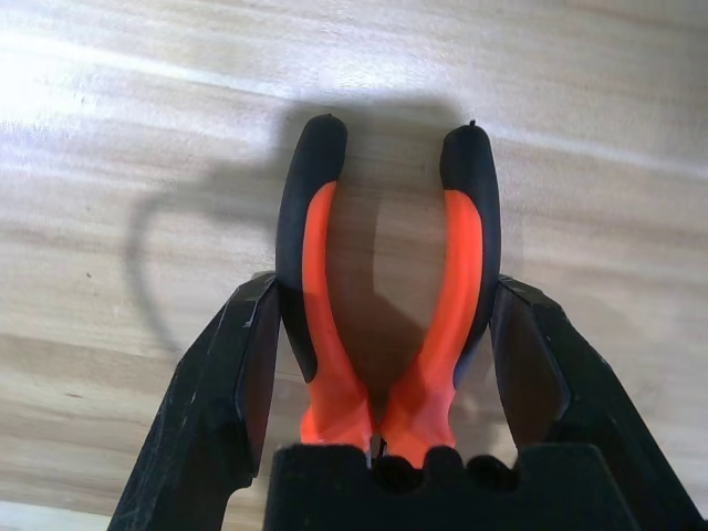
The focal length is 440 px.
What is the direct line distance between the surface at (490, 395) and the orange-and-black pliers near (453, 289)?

I'd say 4.0 cm.

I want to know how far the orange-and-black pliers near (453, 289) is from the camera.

The camera is 11.1 cm from the orange-and-black pliers near (453, 289).

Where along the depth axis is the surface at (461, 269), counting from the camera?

It's 11.0 cm away.

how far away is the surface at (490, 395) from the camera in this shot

Estimated at 12.9 cm.

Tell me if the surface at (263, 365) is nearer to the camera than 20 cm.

Yep.

